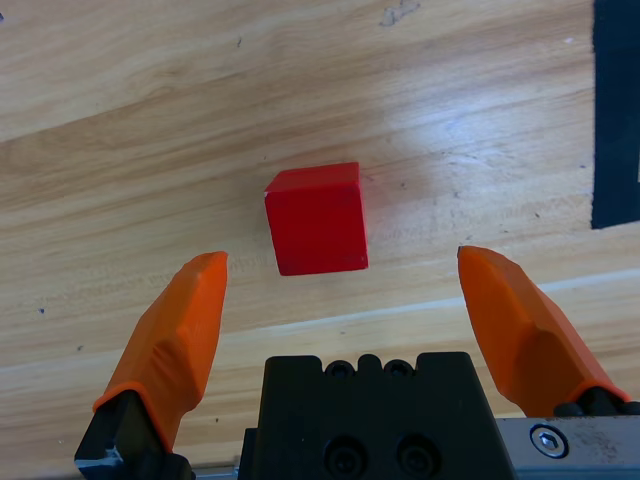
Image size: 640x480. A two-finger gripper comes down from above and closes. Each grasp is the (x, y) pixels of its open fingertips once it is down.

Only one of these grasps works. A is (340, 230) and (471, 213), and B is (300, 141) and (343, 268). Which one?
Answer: B

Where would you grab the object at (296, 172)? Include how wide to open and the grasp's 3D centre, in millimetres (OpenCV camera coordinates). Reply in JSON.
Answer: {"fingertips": [[261, 216], [389, 202]], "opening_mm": 63, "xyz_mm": [2, -16, 193]}

